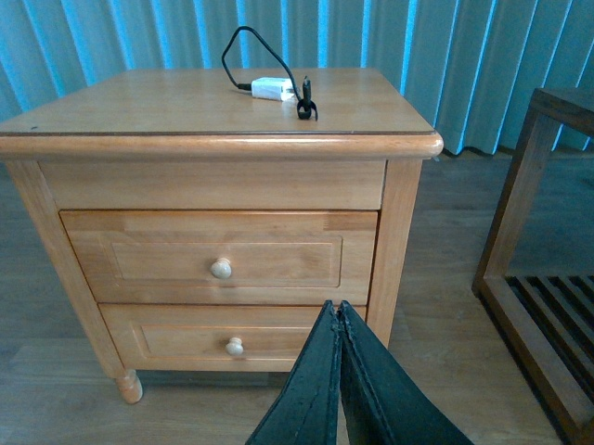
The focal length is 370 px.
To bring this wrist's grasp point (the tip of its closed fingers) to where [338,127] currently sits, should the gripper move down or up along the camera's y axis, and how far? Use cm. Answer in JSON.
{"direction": "up", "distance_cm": 12.5}

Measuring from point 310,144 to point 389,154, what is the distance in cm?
7.9

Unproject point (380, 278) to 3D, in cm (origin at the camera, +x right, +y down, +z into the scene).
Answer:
(10.4, 6.5, 46.7)

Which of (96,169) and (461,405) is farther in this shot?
(461,405)

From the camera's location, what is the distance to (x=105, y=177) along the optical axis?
40.2 cm

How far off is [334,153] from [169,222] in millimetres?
206

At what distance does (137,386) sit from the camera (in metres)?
0.624

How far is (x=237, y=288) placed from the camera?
18.87 inches

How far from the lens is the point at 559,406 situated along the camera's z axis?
1.959 feet

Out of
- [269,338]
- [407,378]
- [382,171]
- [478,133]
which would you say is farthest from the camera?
[478,133]

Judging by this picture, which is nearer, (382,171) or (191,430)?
(382,171)

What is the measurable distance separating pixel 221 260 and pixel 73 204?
17.9cm

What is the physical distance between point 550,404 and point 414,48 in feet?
4.328

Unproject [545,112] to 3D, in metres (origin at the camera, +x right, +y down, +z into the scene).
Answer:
(0.422, -0.196, 0.624)

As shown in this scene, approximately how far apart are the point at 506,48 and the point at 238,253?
1526mm

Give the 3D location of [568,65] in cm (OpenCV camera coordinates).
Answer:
(109.5, -65.5, 148.0)

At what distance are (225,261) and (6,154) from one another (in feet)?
0.825

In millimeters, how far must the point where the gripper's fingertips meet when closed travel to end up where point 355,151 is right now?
287

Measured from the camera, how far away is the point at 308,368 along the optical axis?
0.072 m

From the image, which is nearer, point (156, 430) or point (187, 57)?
point (156, 430)

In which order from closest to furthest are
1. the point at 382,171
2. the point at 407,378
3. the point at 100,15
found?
the point at 407,378
the point at 382,171
the point at 100,15

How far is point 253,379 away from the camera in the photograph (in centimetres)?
67.9

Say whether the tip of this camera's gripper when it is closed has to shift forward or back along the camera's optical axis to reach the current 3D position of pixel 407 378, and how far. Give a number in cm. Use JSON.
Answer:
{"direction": "back", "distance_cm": 3.0}

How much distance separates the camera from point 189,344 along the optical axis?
0.543m

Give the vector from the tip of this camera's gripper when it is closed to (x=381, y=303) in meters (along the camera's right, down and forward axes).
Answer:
(0.104, 0.079, 0.390)

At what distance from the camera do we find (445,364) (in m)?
0.704

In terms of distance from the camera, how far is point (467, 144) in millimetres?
1699
